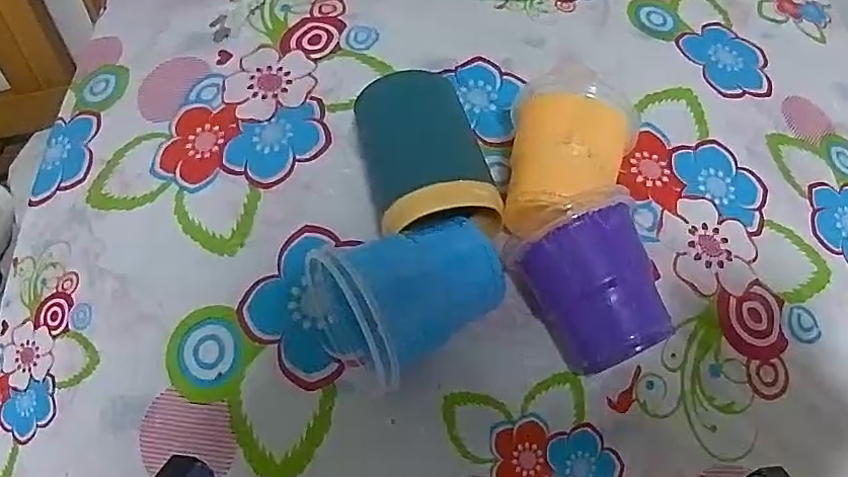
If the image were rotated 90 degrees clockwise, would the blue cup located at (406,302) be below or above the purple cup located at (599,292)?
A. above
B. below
A
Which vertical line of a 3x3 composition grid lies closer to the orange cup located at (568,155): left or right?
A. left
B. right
B
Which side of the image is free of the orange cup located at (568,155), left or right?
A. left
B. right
A
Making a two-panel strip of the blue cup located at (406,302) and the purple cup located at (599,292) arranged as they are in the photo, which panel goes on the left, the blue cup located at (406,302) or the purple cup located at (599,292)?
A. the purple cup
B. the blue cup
B
